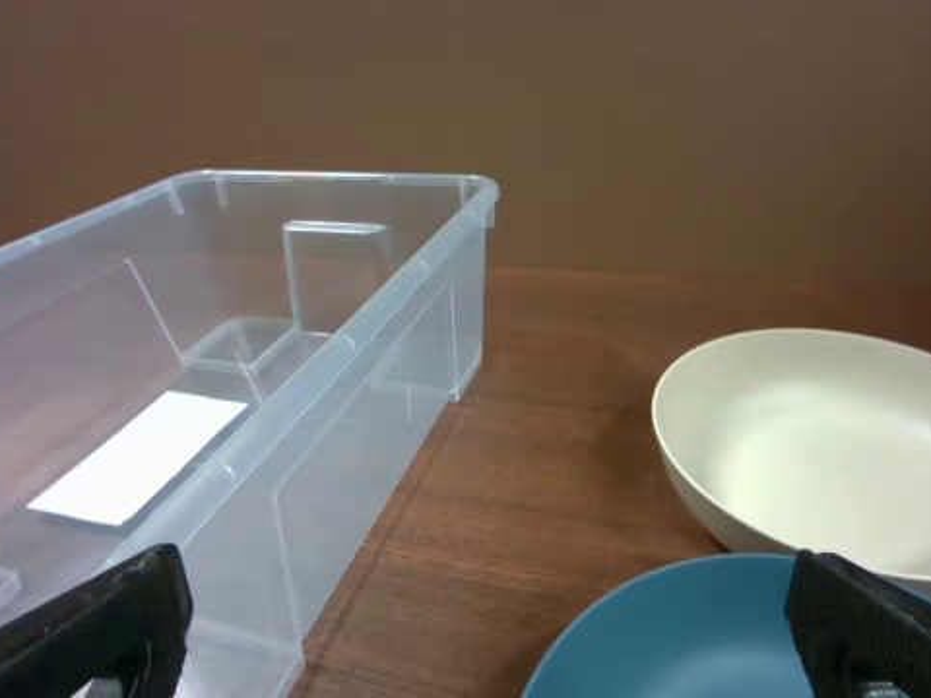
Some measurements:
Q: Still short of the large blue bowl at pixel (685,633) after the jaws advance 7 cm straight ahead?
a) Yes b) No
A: a)
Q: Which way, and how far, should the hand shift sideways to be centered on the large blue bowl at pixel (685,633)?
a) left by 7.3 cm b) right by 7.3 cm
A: b)
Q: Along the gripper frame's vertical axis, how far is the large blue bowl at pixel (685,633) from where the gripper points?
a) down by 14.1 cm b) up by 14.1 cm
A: a)
